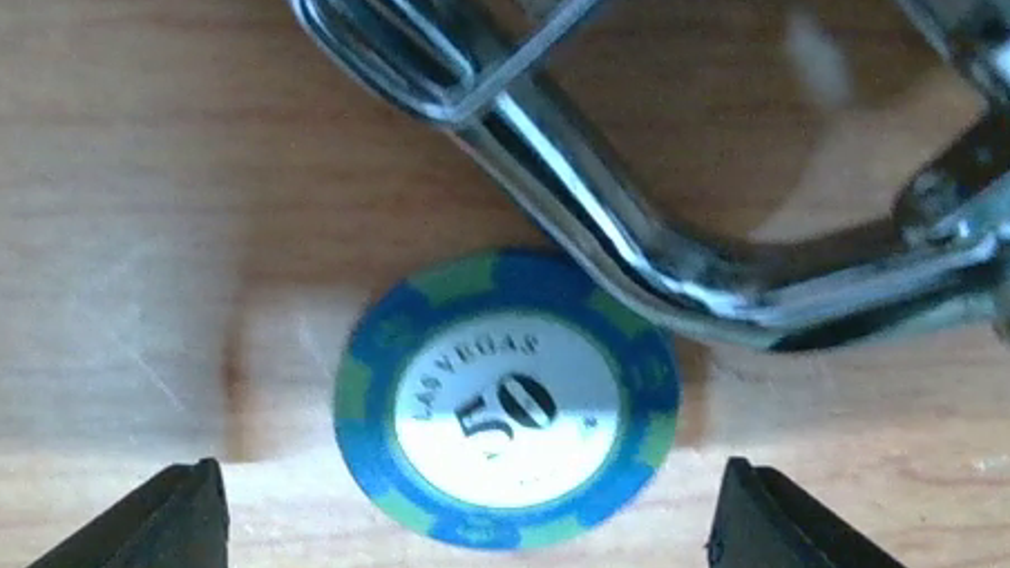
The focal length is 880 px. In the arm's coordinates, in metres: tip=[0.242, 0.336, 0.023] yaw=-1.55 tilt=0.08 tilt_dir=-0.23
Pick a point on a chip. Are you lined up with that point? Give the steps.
Chip: pixel (508, 399)
Where the gripper would land: (470, 466)
Gap right in the picture ≈ 0.004 m
Gap up in the picture ≈ 0.009 m
Picture right, in the arm's axes = (cos(yaw), sin(yaw)) = (cos(-1.55), sin(-1.55)) = (0.021, -1.000)
Picture up, in the arm's axes = (-sin(yaw), cos(yaw)) = (1.000, 0.021)
Move = gap right × picture right + gap up × picture up = 0.004 × (0.021, -1.000) + 0.009 × (1.000, 0.021) = (0.009, -0.004) m
Goal = tip + move = (0.242, 0.336) + (0.009, -0.004) = (0.251, 0.332) m
Distance to move = √(0.009² + (-0.004)²) = 0.010 m
Lined up (within 0.02 m)? 0.010 < 0.02, so yes
